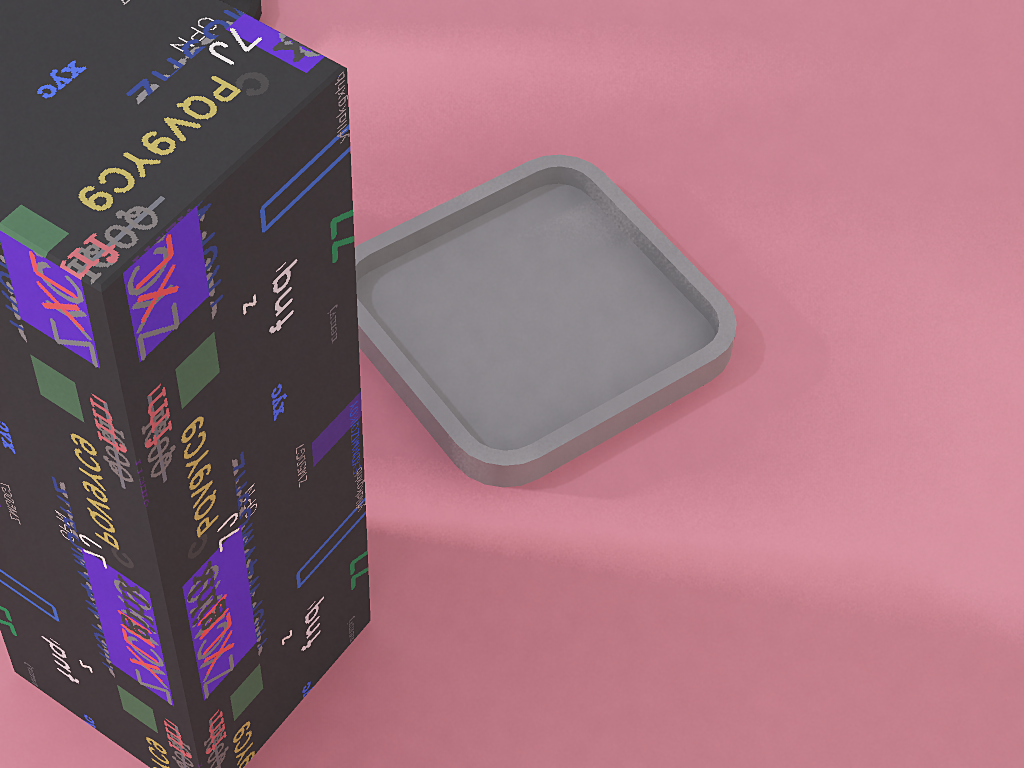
1. What's the difference between how far point column 597, row 284 is and how far point column 331, row 652 is from the camera?
A) 8.5 cm
B) 5.5 cm
C) 13.2 cm
D) 3.5 cm
A)
2. how far away is the tray at column 536, row 319 from the camera in this shot
A) 59.4 cm
B) 32.2 cm
A)
3. Please tell me the depth of point column 103, row 173 as seen from the camera.
A) 67.4 cm
B) 34.8 cm
C) 130.4 cm
B)
4. Tell me the distance between the camera and point column 295, row 54.
A) 55.6 cm
B) 36.8 cm
B)
5. Which is at less depth: point column 278, row 209 or point column 424, row 754?
A) point column 424, row 754
B) point column 278, row 209
B)
6. Range to point column 54, row 164?
A) 19.8 cm
B) 61.7 cm
C) 11.2 cm
D) 34.9 cm
D)
